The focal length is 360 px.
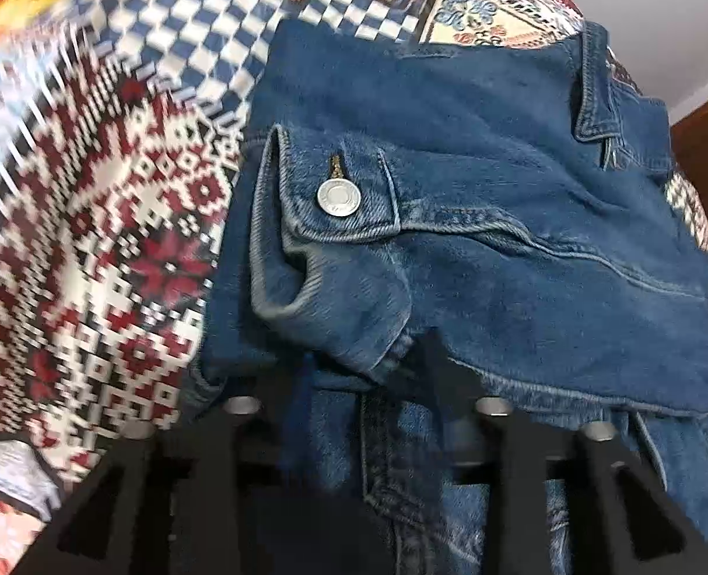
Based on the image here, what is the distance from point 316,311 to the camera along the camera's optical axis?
0.119 meters

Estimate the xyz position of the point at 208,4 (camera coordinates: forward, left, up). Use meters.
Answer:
(0.155, 0.093, 0.169)

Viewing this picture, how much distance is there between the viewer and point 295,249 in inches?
4.99

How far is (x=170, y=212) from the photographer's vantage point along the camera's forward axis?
0.154 meters

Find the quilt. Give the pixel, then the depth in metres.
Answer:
(94, 198), 0.132 metres

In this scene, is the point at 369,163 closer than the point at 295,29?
Yes

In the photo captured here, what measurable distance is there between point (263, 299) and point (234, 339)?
2.0 cm

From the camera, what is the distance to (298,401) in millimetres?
87

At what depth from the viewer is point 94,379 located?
4.80 inches

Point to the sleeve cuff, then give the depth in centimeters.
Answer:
[333, 223], 12.9 centimeters

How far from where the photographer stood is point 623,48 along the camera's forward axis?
1.097 m

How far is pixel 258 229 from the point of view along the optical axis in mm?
133

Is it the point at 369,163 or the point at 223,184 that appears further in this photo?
the point at 223,184

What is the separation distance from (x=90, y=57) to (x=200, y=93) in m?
0.069

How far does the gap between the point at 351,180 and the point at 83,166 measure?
4.96 inches

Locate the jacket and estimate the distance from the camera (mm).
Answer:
[515, 198], 165 mm

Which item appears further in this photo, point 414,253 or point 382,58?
point 382,58

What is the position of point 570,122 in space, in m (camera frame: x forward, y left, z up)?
(0.212, -0.163, 0.120)

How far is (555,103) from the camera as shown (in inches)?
8.14

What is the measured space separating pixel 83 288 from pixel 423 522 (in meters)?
0.168
